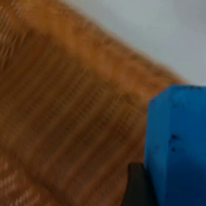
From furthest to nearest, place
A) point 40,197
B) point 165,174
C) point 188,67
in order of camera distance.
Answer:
point 188,67 > point 40,197 > point 165,174

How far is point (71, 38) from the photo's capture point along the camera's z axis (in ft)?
0.901

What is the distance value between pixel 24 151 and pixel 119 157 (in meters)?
0.102

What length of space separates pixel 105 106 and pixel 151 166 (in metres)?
0.178

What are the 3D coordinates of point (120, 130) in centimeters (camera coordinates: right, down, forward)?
(1.8, 2.9, 27.4)

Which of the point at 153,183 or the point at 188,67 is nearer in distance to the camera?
the point at 153,183

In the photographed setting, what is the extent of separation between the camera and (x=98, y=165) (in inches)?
10.64

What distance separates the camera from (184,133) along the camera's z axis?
83 mm

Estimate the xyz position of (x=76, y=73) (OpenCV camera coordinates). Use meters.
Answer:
(-0.029, -0.032, 0.292)

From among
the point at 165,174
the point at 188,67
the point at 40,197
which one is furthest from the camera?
the point at 188,67

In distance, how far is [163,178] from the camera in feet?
0.280

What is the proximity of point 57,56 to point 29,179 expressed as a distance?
5.36 inches

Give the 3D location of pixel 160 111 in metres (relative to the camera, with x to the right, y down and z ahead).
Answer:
(0.021, 0.003, 0.098)

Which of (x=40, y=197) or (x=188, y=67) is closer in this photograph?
(x=40, y=197)

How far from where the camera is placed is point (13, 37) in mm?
300

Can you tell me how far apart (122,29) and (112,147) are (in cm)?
13.3

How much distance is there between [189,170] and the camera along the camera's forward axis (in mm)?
82

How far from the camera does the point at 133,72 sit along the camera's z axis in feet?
0.821

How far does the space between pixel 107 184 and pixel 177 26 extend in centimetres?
18.6

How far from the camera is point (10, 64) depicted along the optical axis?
1.000 feet

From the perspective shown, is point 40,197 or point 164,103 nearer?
point 164,103

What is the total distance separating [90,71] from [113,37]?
0.061 meters

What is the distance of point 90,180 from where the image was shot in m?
0.268
